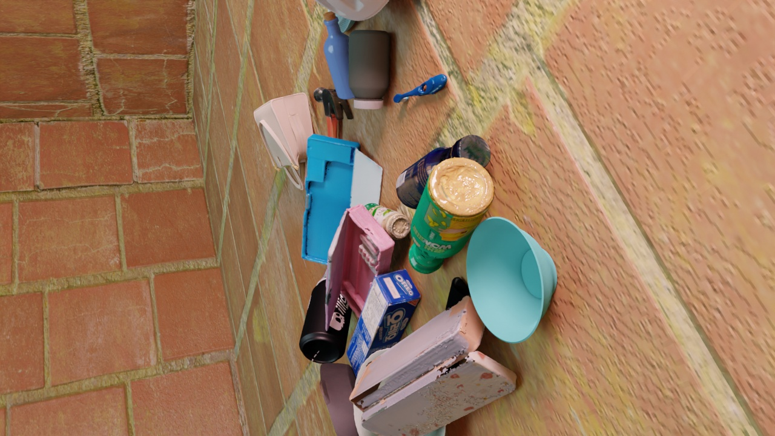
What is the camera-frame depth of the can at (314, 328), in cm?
99.8
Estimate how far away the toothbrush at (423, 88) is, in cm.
72.1
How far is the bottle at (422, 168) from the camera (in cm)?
65.3
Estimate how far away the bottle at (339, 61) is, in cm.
86.0
